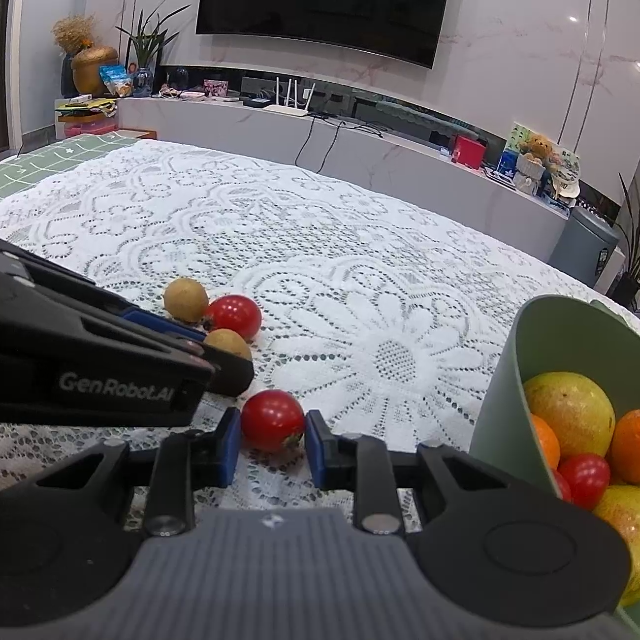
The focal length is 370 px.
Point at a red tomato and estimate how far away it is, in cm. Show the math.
Position in the image: (272, 419)
Edge pixels: (272, 389), (272, 454)
Size in pixels = 454 - 389 = 65 px
Real size ≈ 2.6 cm
Depth = focal length * real size / size in pixels = 370 * 2.6 / 65 = 14.8 cm
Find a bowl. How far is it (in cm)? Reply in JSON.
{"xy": [506, 394], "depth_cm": 11.1}
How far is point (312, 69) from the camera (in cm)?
150.1
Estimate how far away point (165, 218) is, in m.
0.326
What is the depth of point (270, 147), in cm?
159.9
